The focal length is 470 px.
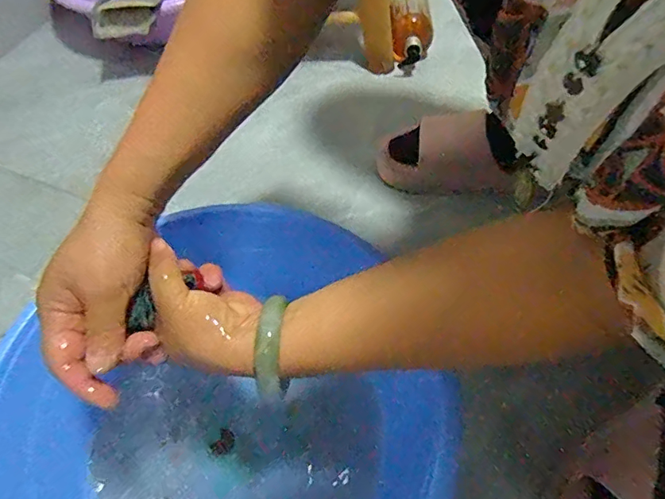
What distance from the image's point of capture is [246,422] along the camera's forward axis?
482 millimetres

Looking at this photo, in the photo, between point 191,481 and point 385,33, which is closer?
point 191,481

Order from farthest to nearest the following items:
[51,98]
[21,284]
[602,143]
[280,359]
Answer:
[51,98] > [21,284] > [280,359] > [602,143]

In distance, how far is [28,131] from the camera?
2.413 feet

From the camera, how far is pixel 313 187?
0.685m

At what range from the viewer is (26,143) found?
72.1 cm

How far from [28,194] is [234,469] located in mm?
506

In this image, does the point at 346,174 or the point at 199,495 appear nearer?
the point at 199,495

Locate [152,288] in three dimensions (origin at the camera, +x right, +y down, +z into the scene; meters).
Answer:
(-0.126, 0.028, 0.326)

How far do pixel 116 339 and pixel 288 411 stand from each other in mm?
235

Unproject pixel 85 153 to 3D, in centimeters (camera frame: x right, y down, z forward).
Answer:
(-38.9, -15.0, 73.2)

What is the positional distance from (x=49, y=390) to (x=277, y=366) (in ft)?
0.871

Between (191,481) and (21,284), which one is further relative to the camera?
(21,284)

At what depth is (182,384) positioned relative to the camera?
492 mm

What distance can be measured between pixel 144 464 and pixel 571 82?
1.522 ft

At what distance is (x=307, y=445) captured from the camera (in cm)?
46.7

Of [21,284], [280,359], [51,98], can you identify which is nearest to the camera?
[280,359]

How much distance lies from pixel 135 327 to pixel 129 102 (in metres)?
0.617

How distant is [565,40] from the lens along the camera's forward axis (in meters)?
0.197

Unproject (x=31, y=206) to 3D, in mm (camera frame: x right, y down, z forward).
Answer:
(-431, -62, 663)

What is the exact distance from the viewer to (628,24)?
0.165 meters

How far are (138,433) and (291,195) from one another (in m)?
0.364

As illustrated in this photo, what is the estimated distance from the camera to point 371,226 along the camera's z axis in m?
0.623
